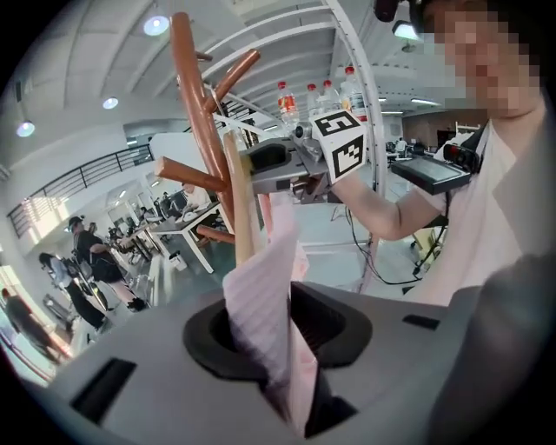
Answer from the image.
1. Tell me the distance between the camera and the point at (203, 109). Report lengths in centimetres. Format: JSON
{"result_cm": 10.5}
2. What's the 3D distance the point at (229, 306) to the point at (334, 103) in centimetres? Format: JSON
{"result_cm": 58.9}
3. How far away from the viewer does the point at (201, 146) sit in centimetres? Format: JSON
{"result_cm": 11.8}
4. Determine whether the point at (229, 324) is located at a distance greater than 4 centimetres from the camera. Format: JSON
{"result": true}
